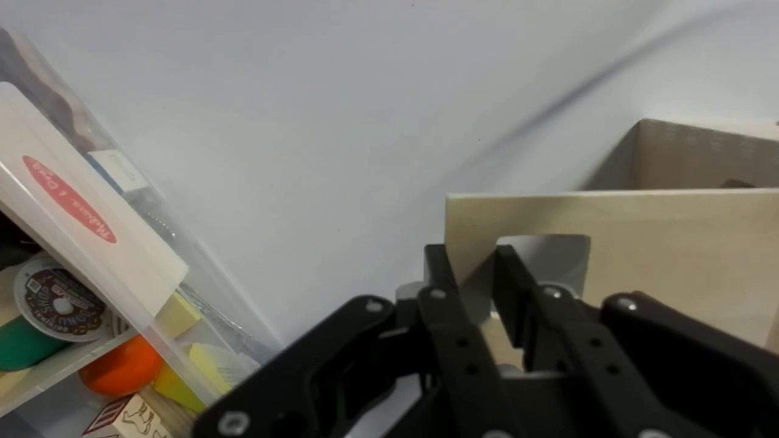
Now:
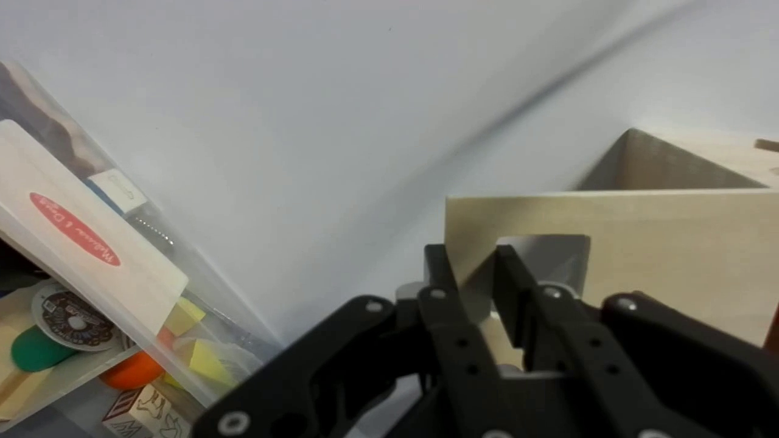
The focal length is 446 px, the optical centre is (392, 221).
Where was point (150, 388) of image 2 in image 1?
[138, 399]
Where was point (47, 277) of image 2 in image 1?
[36, 250]
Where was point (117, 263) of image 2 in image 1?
[112, 240]
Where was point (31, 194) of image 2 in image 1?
[25, 157]
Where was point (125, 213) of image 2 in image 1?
[125, 193]
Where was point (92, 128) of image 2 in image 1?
[95, 105]
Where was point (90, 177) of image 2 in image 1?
[90, 153]
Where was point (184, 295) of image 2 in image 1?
[181, 290]
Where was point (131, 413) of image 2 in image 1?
[116, 426]
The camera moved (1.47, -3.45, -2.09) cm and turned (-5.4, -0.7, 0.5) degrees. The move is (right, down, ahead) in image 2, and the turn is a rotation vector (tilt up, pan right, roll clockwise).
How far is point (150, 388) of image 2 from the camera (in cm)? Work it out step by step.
Same point in image 1: (138, 399)
Lens distortion: small
Corrected for the turn = (138, 399) rotated by (5.4, 0.7, -0.5) degrees = (154, 353)
Disparity in y = 353 - 388 = -35 px
Pixels from centre = 353 - 221 = 132 px
Depth = (focal length × move down - pixels from centre × move ahead) / disparity = (446 × (-3.45) - 132 × (-2.09)) / (-35) = (-1538.7 - (-275.88)) / (-35) = -1262.82 / (-35) = 36.1 cm
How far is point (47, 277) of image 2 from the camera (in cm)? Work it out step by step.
Same point in image 1: (36, 250)
Lens distortion: small
Corrected for the turn = (36, 250) rotated by (5.4, 0.7, -0.5) degrees = (46, 211)
Disparity in y = 211 - 277 = -66 px
Pixels from centre = 211 - 221 = -10 px
Depth = (focal length × move down - pixels from centre × move ahead) / disparity = (446 × (-3.45) - (-10) × (-2.09)) / (-66) = (-1538.7 - 20.9) / (-66) = -1559.6 / (-66) = 23.6 cm
